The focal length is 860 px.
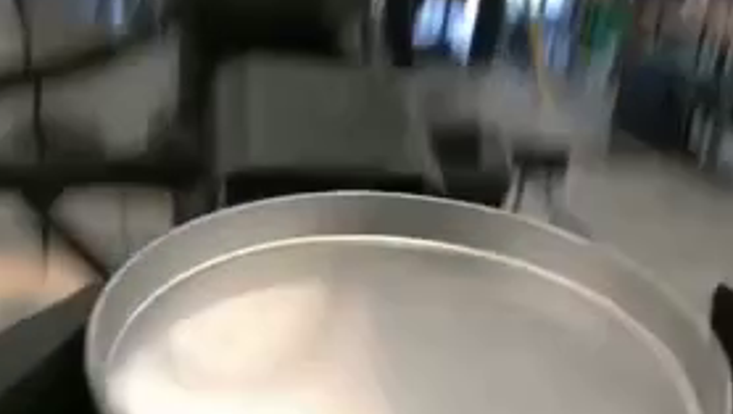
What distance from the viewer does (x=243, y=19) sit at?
0.759ft

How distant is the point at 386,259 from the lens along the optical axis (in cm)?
10.6

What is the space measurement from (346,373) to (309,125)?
0.309ft

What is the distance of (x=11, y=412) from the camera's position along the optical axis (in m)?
0.076

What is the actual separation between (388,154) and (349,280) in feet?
0.245

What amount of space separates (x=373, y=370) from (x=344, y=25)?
16.4 cm

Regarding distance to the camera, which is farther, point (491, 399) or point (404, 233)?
point (404, 233)

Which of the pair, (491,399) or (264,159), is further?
(264,159)

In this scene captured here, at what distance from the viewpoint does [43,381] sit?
0.081 m

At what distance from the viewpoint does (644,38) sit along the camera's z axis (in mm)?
4369

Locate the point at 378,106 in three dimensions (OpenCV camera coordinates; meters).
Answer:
(0.002, -0.022, 0.184)

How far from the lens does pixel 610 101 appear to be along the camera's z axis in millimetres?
4497

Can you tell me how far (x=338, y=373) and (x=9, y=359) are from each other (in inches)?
1.26

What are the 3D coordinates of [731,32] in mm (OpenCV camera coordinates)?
(1817, -869, 4255)

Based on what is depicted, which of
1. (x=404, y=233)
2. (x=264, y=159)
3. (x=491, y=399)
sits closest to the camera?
(x=491, y=399)

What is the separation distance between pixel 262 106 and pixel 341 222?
0.242ft

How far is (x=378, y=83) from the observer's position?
0.190m

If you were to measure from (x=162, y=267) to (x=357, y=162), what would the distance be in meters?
0.078

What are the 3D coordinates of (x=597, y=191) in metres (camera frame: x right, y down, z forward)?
(1.106, -0.079, 4.145)

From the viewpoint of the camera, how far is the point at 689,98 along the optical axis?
4.389 metres

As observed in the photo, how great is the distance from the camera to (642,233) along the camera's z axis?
145.21 inches

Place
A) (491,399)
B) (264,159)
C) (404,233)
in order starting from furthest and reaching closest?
(264,159), (404,233), (491,399)
